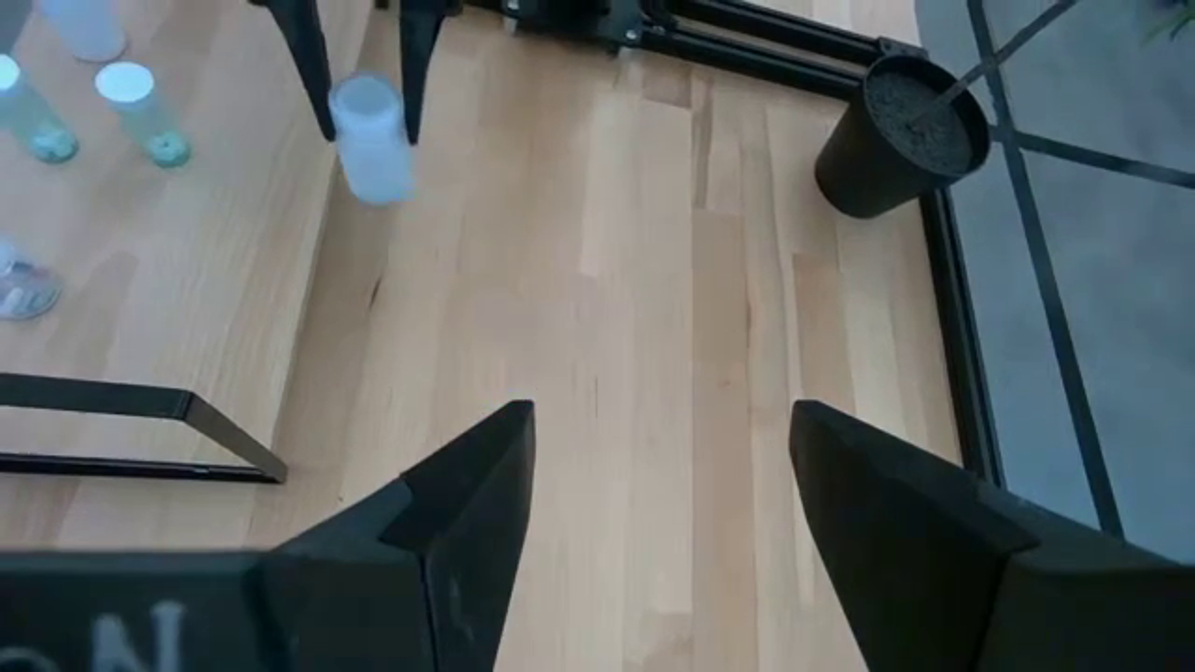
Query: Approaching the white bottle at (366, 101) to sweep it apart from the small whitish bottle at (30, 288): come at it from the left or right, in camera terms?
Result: left
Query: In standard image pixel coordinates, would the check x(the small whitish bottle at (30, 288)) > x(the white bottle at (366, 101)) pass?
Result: no
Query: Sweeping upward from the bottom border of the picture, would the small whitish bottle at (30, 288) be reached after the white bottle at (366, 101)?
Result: no
